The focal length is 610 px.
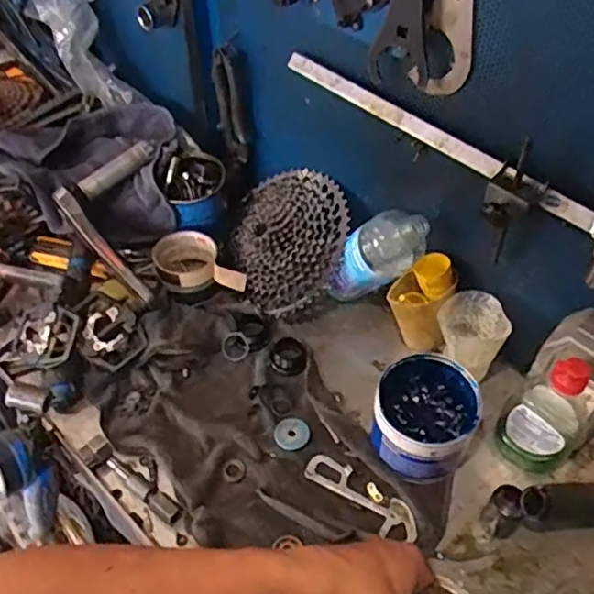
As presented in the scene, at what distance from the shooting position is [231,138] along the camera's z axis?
0.839 m

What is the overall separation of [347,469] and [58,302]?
14.87 inches

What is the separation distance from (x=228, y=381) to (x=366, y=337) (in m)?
0.179

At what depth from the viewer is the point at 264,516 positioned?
605mm

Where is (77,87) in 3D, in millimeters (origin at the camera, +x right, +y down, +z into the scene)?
(-339, -323, 949)

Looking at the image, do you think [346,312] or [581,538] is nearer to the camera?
[581,538]

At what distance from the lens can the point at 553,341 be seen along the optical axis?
0.582 meters

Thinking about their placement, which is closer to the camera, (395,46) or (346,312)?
(395,46)

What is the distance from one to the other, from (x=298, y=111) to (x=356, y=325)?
273 mm

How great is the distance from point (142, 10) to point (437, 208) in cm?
47.0

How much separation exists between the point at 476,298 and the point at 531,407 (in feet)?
0.448

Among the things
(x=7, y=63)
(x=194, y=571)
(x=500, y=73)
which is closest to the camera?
(x=194, y=571)

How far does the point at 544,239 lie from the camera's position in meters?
0.614

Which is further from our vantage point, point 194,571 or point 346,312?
point 346,312

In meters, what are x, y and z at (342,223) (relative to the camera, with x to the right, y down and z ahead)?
(0.054, -0.088, 0.734)

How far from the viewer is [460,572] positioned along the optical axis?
0.580 meters

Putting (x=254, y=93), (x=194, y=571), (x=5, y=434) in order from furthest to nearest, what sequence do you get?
(x=254, y=93) > (x=5, y=434) > (x=194, y=571)

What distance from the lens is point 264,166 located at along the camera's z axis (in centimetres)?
83.4

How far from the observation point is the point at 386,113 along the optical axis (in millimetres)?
617

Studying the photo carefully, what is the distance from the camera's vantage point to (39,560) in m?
0.362

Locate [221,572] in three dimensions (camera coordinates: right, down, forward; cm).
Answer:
(-4.8, 17.5, 39.0)

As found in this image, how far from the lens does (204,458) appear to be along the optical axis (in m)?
0.638

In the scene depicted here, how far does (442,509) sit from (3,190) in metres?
0.638
